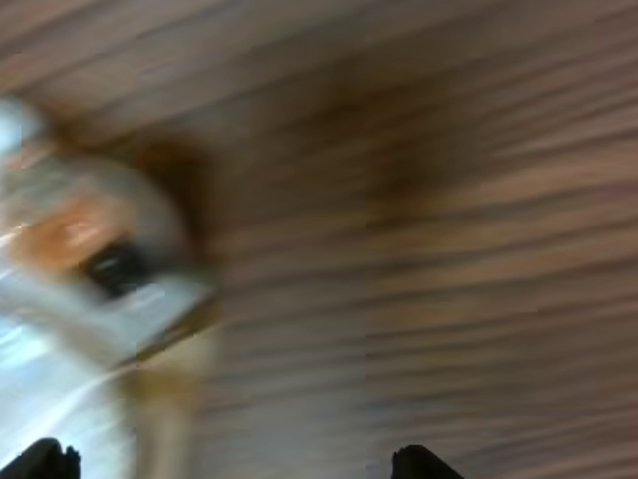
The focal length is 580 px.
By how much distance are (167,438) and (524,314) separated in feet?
0.305

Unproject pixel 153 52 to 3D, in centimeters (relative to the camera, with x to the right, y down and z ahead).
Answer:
(-3.4, -3.8, 11.8)

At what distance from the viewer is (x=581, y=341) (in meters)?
0.142

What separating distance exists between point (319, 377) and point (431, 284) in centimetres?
3.5

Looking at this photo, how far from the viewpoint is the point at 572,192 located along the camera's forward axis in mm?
131

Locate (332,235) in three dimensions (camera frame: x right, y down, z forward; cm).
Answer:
(0.3, -0.1, 13.2)

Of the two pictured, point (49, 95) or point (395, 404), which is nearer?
point (49, 95)

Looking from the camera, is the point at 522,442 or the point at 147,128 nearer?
the point at 147,128

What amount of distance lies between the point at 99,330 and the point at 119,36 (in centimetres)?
6.7

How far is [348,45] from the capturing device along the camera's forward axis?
0.393ft

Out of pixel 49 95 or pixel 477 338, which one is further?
pixel 477 338

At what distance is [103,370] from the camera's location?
0.450 ft

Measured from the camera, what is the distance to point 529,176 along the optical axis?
0.425ft

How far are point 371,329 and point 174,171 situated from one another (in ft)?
0.191

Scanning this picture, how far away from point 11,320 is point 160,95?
0.064m

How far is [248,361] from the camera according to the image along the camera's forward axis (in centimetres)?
14.0

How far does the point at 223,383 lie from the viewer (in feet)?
0.466

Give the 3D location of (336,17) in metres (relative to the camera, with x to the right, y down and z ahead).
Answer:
(0.003, -0.044, 0.118)

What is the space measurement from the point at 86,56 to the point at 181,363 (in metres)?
0.074

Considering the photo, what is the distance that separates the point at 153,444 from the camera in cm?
14.7

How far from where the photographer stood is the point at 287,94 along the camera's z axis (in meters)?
0.122
